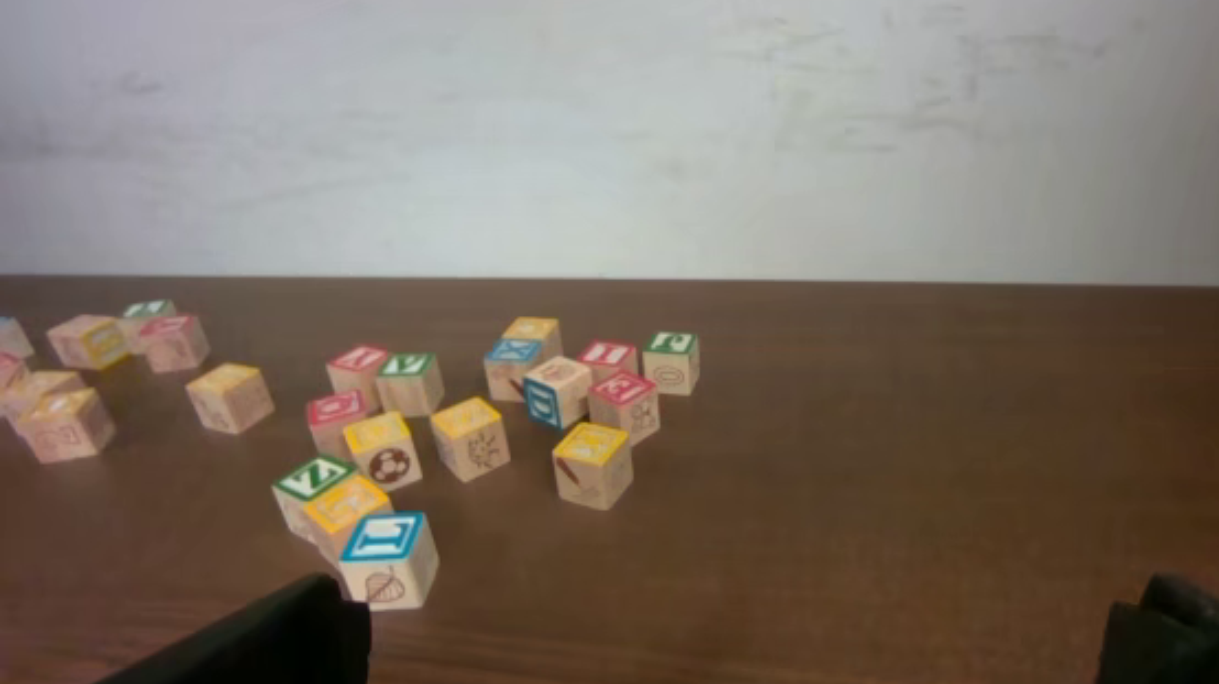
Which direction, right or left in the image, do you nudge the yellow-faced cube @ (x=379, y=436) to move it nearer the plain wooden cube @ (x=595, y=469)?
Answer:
right
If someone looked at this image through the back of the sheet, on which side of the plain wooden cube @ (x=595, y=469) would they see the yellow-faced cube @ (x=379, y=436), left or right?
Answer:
right
